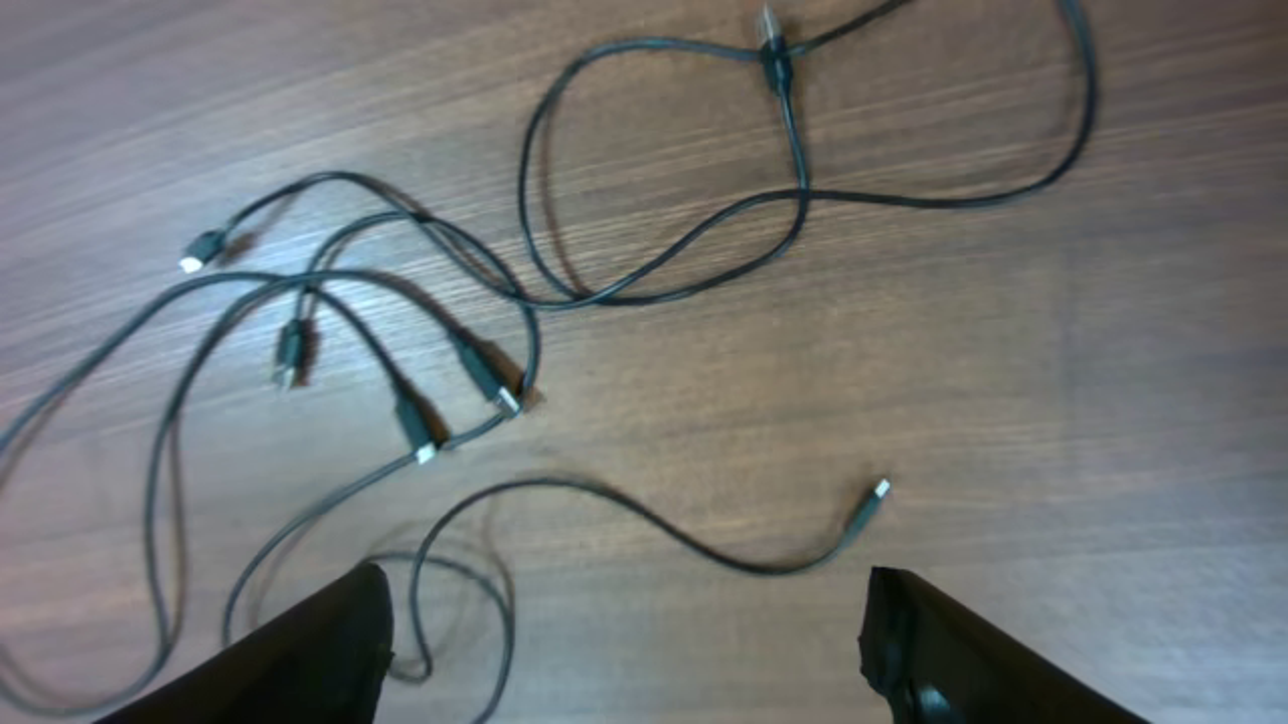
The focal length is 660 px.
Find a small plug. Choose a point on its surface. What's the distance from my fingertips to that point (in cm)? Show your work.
Where the fingertips would meet: at (636, 599), depth ~ 9.5 cm
Small plug: at (208, 244), depth ~ 31.3 cm
Forward = object depth - fingertip depth = 31.3 - 9.5 = 21.8 cm
Right of the fingertips ~ -20.7 cm
Down from the fingertips ~ -9.1 cm
Total distance = sqrt(forward**2 + right**2 + down**2) = sqrt(21.8**2 + (-20.7)**2 + (-9.1)**2) = 31.4 cm
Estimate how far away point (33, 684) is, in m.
0.38
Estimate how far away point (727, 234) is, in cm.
27.9
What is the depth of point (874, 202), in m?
0.27
